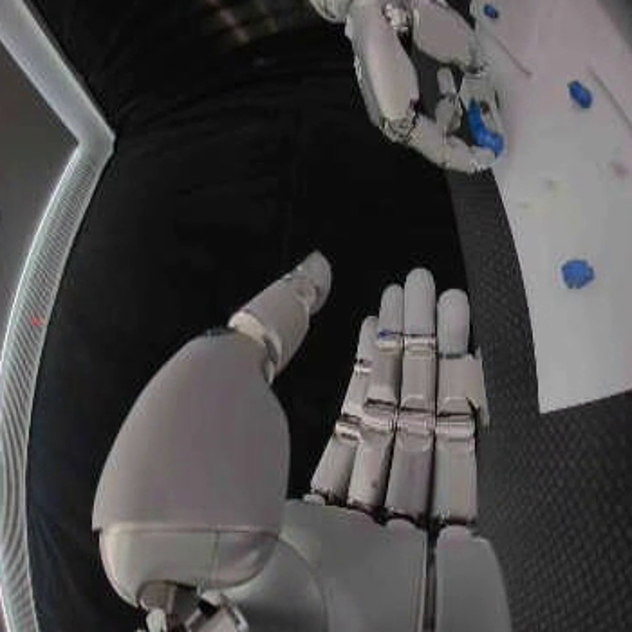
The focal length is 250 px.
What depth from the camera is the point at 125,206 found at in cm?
90.1

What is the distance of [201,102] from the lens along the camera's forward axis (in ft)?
3.749

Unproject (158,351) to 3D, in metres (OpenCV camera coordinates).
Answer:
(-0.474, 0.072, 0.644)

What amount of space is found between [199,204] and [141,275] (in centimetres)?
29.6

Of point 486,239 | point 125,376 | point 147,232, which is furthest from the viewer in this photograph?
point 147,232

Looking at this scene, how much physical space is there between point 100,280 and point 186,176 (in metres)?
0.501

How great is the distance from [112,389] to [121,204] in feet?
2.414

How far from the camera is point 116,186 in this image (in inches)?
38.35

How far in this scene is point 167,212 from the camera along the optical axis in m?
0.850

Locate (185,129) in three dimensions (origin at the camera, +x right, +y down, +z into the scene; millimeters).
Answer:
(-655, -812, 1065)

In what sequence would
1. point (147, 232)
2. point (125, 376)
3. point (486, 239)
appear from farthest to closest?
1. point (147, 232)
2. point (125, 376)
3. point (486, 239)

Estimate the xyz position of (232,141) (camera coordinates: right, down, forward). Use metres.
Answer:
(-0.344, -0.612, 0.945)

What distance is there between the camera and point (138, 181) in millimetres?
956

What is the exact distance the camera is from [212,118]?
1061 millimetres

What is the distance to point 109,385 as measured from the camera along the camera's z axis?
609 millimetres

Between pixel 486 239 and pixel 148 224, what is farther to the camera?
pixel 148 224

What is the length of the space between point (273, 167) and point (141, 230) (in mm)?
563

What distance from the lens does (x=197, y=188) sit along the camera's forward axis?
872mm

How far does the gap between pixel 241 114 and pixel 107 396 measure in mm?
1098

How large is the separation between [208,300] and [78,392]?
57.9cm

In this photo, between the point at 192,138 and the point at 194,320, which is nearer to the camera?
the point at 194,320

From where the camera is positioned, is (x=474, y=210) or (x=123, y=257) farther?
(x=123, y=257)

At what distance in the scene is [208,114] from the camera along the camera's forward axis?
1081mm
